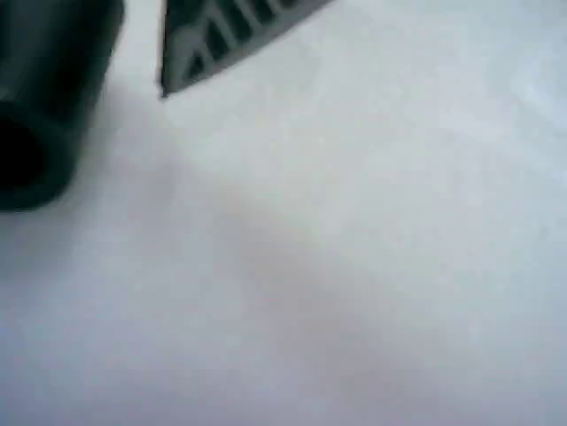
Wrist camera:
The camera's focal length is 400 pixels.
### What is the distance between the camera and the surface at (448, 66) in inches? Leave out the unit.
4

